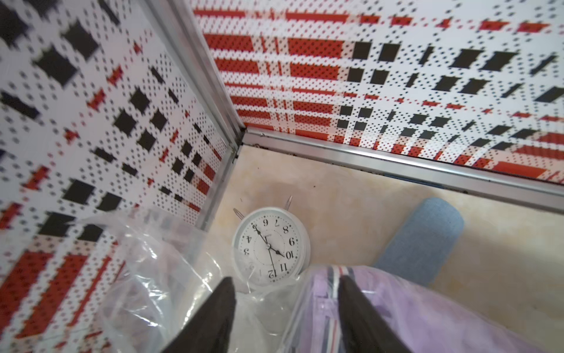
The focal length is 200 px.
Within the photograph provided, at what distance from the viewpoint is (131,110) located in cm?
22.8

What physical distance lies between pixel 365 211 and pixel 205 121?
31.2 cm

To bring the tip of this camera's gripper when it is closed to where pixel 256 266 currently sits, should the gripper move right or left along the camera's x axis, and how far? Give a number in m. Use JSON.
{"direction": "left", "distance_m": 0.037}

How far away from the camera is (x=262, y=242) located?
277mm

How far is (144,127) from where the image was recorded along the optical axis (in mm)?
248

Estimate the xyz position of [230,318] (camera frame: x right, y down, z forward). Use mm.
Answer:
(-24, 61, 89)

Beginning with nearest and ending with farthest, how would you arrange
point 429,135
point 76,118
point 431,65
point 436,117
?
1. point 76,118
2. point 431,65
3. point 436,117
4. point 429,135

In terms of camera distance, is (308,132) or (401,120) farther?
(308,132)

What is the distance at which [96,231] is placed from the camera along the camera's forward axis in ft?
0.71

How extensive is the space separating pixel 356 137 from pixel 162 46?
330 millimetres

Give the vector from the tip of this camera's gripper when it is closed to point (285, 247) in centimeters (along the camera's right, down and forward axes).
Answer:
(0.3, 4.3, 17.5)

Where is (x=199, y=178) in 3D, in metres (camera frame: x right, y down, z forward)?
(-0.159, 0.008, 0.373)

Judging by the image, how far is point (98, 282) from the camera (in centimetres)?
22.9

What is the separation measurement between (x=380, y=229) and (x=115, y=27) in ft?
1.32

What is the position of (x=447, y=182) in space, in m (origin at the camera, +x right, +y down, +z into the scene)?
(0.286, 0.014, 0.344)

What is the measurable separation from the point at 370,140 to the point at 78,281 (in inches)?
17.61

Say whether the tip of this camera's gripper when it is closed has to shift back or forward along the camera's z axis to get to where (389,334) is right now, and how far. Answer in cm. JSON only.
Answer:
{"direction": "back", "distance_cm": 3.2}

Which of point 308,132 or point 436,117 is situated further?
point 308,132

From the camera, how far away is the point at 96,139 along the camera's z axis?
20.0 centimetres

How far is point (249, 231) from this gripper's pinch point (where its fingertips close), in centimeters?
19.6

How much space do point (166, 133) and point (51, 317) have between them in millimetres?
214

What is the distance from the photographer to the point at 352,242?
1.001 ft

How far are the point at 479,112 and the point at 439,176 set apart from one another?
0.12 meters

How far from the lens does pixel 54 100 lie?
164 millimetres

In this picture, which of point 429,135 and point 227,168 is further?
point 227,168

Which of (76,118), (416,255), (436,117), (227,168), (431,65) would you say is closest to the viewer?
(76,118)

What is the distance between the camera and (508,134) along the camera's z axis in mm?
287
